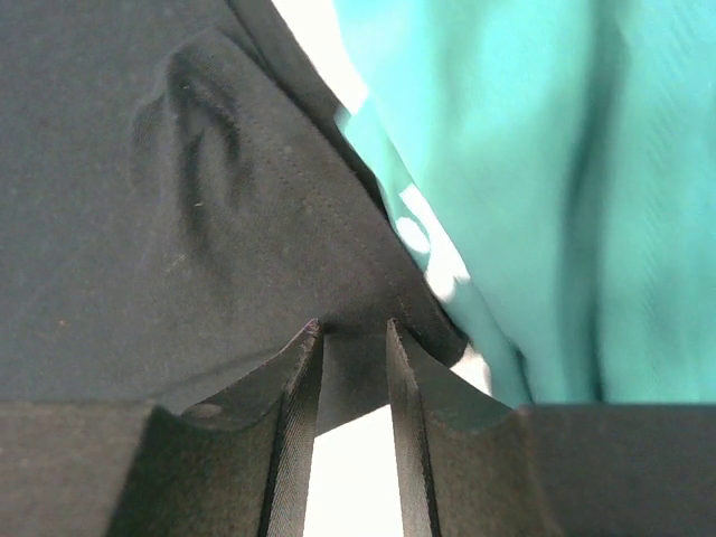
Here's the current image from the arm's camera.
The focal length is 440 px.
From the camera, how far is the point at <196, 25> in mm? That's 143 mm.
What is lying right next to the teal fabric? A dark, blackish fabric
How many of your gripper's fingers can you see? Two fingers
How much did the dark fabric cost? I can't tell what the dark fabric cost from a photo.
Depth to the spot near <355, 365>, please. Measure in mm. 154 mm, roughly.
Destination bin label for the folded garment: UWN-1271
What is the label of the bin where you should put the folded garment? The folded garment should go in the bin labelled UWN-1271.
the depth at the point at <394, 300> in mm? The depth is 141 mm.
